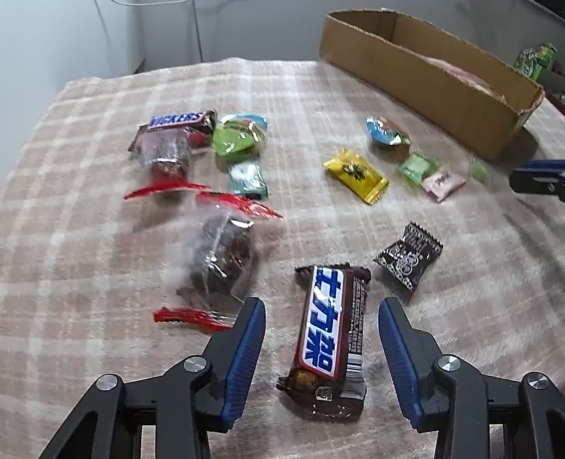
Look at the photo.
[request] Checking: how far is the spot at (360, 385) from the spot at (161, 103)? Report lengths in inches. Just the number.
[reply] 11.2
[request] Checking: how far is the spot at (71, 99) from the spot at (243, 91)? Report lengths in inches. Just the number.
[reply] 8.3
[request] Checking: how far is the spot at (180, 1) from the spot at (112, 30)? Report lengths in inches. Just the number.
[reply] 7.7
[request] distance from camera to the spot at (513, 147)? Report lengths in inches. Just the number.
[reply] 10.3
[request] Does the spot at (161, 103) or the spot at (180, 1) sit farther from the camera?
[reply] spot at (180, 1)
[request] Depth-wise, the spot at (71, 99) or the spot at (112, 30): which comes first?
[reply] spot at (71, 99)
